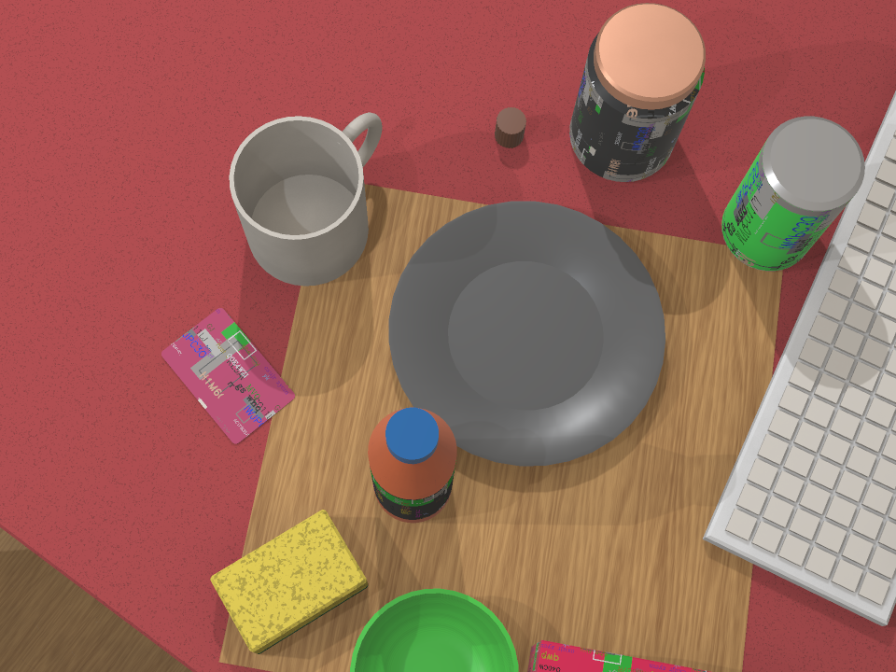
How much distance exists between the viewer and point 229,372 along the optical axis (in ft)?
2.916

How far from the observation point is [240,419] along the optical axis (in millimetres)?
880

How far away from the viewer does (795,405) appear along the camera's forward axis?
87.5 centimetres

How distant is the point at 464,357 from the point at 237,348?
0.159 m

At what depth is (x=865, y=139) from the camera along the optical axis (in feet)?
3.129

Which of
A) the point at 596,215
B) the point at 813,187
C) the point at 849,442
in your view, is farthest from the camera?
the point at 596,215

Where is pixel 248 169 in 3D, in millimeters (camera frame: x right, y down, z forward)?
(-136, -113, 869)

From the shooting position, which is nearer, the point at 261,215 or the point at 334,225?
the point at 334,225

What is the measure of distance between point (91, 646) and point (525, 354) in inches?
31.65

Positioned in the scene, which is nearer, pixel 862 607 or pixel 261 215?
pixel 862 607

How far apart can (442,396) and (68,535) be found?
268 mm

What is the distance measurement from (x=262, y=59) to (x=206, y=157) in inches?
3.51

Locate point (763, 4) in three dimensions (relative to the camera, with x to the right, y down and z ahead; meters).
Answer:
(0.244, -0.256, 0.985)

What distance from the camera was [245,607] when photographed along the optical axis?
812mm

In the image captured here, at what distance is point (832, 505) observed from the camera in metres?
0.856

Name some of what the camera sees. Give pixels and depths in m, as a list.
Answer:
- can [792,192]: 0.806 m
- mug [304,196]: 0.925 m

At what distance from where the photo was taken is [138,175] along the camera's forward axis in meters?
0.932

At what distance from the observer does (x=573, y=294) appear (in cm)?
90.8
